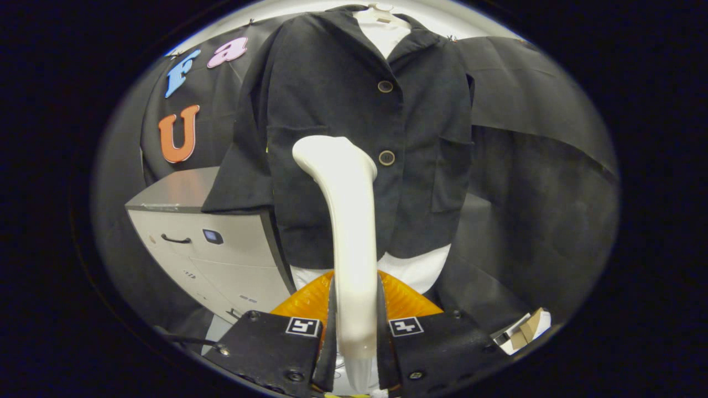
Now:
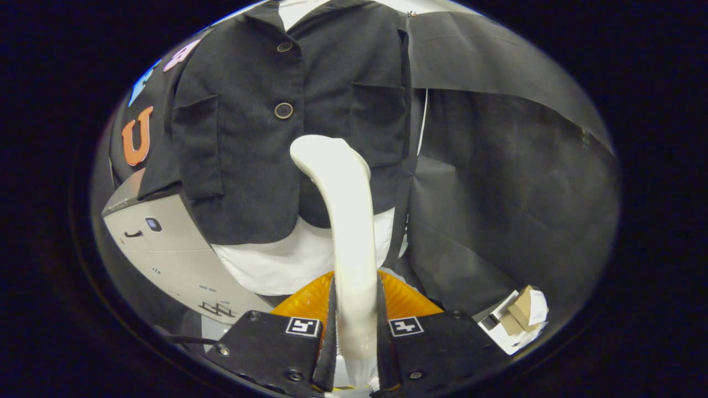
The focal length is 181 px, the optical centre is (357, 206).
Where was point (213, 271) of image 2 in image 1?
[265, 286]
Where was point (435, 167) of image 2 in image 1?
[473, 202]
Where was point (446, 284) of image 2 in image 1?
[468, 308]
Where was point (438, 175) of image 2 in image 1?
[475, 210]
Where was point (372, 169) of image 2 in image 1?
[442, 212]
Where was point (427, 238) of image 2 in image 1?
[457, 267]
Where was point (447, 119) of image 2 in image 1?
[487, 155]
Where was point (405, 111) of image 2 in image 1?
[471, 162]
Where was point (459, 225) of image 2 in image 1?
[488, 256]
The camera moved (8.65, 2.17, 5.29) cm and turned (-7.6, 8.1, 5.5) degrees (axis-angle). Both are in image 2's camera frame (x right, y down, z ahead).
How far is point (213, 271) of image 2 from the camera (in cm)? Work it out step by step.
Same point in image 1: (265, 286)
Lens distortion: too large to triangulate
Estimated depth: about 31.3 cm
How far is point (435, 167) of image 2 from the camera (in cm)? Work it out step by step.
Same point in image 1: (473, 202)
Lens distortion: too large to triangulate
Estimated depth: about 80.5 cm
